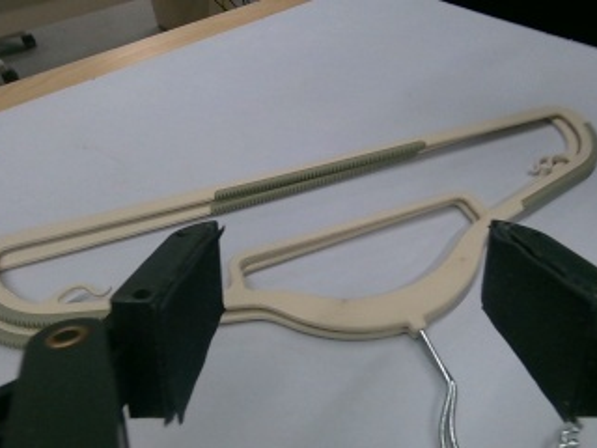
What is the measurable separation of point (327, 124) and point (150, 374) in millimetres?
276

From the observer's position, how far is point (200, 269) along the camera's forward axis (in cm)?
8.7

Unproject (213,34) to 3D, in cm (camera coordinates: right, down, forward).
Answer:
(-10.0, -22.4, 48.1)

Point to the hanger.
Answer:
(336,170)

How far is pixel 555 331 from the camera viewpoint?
76 mm

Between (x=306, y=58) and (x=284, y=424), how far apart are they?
0.334 meters

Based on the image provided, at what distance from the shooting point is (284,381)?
0.184 m

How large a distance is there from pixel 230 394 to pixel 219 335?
0.030 metres

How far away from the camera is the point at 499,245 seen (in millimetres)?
93

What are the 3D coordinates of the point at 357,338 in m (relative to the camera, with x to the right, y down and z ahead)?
(0.029, 0.056, 0.195)

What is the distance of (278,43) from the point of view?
0.420 metres

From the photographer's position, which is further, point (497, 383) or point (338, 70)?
point (338, 70)

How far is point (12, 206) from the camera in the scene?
267mm

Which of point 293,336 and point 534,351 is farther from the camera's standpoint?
point 293,336

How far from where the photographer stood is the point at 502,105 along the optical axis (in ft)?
1.092

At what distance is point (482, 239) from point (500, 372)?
78 mm

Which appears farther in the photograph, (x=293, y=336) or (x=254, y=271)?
(x=254, y=271)

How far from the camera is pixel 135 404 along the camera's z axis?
0.072m
